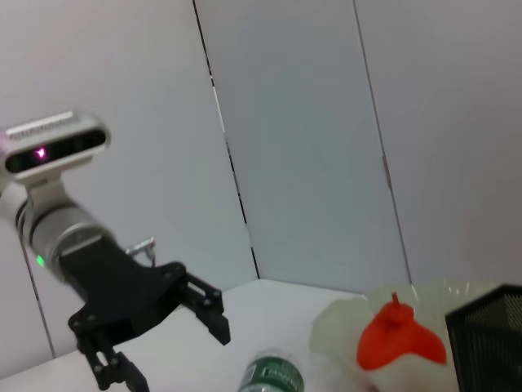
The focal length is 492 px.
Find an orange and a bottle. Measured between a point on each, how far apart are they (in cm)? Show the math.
Orange: at (399, 338), depth ≈ 46.5 cm
Bottle: at (274, 375), depth ≈ 43.1 cm
Gap across the image ≈ 12.0 cm
Depth gap = 46.5 - 43.1 = 3.4 cm
Straight-line distance = √(gap across the image² + depth gap²) = √(12.0² + 3.4²) = 12.5 cm
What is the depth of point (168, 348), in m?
0.737
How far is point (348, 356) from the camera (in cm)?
49.6
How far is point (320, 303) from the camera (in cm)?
78.0
